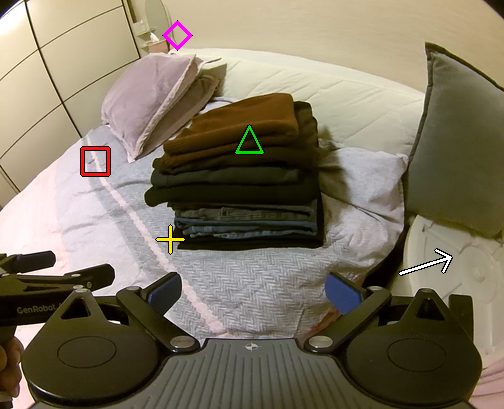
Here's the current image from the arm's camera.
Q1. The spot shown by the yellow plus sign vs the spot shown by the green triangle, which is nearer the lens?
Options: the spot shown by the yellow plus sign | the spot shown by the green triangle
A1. the spot shown by the green triangle

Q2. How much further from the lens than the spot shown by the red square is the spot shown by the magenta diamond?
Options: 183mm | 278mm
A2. 278mm

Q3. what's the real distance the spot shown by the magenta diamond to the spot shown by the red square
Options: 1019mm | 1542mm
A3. 1019mm

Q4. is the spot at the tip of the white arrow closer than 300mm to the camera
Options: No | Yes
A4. No

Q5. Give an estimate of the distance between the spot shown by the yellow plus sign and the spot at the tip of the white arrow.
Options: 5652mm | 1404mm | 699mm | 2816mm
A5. 699mm

